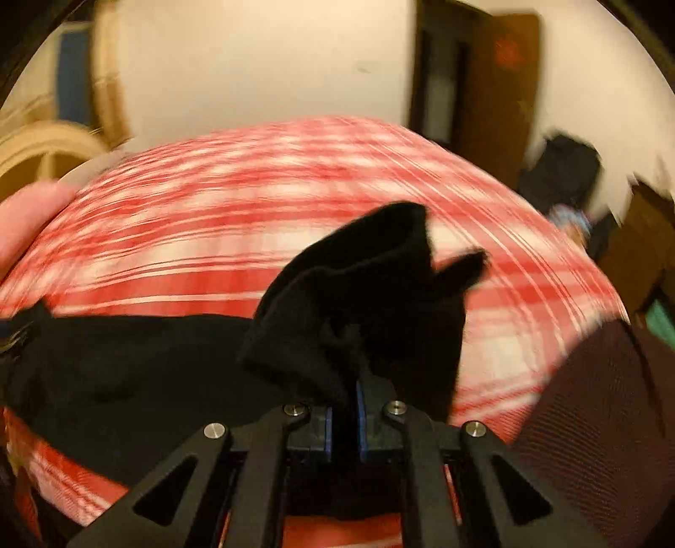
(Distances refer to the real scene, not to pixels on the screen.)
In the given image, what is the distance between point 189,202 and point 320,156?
12.75 inches

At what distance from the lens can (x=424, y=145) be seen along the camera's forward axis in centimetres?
74.0

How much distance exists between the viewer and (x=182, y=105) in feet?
4.261

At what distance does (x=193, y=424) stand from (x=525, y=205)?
24.72 inches

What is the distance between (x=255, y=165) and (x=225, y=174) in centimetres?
7.0

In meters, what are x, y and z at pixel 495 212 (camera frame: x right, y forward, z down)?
(0.261, 0.366, -0.130)

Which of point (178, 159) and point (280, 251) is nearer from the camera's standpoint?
point (280, 251)

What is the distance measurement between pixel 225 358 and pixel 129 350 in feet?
0.323

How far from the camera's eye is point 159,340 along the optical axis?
16.6 centimetres

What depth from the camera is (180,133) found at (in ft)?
4.718

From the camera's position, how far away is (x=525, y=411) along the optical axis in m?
0.146

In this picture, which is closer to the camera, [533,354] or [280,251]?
[533,354]

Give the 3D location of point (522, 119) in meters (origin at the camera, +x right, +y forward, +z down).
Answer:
(1.556, 1.426, -1.455)

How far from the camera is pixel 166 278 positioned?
240mm

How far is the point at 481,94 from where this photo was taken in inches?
69.35

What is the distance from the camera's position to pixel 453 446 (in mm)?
62
